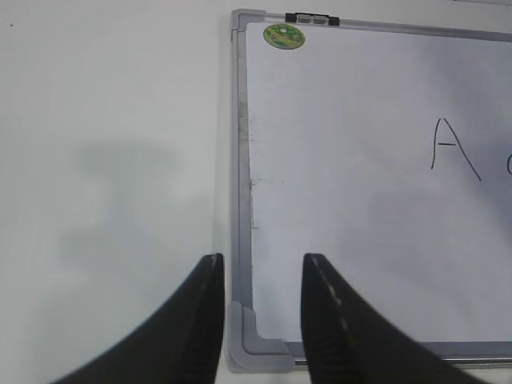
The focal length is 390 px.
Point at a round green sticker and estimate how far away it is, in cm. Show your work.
Location: (283, 36)
Endpoints: (264, 36), (304, 36)
Apparent size = 304 − 264 = 40 px
Real size ≈ 4.9 cm
Distance from the camera = focal length × real size ÷ apparent size = 390 × 4.9 ÷ 40 = 47.8 cm
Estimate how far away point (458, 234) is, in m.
0.34
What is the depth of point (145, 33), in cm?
45.5
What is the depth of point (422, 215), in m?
0.35
